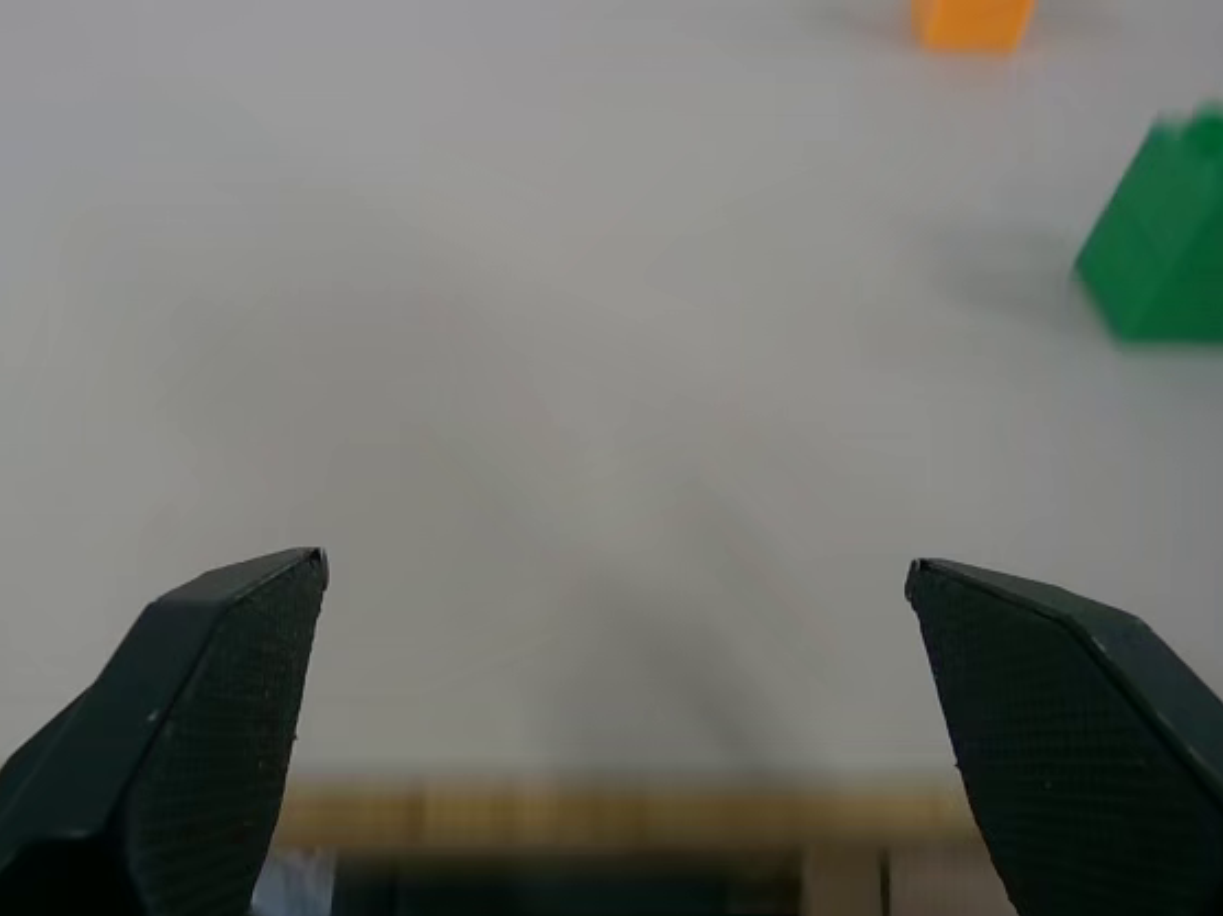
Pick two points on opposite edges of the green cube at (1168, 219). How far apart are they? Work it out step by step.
Actual size ≈ 4.7 cm
Endpoints: (1168, 119), (1168, 343)
Apparent size = 343 - 119 = 224 px
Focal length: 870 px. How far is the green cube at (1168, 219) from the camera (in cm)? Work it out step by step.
Distance = focal length * actual size / apparent size = 870 * 4.7 / 224 = 18.3 cm
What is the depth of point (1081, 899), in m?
0.07
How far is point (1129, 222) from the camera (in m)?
0.19
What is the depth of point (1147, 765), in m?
0.06
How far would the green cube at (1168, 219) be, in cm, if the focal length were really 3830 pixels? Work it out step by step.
Distance = focal length * actual size / apparent size = 3830 * 4.7 / 224 = 80.4 cm
